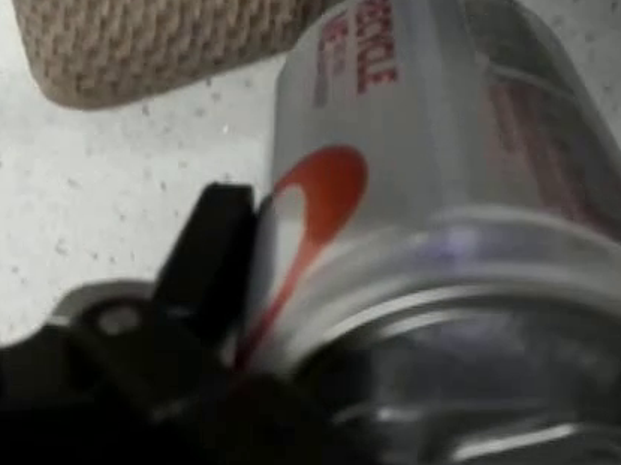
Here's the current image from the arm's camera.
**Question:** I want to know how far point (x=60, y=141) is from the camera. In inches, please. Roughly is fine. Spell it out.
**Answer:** twelve inches

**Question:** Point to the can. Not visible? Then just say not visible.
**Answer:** (x=442, y=154)

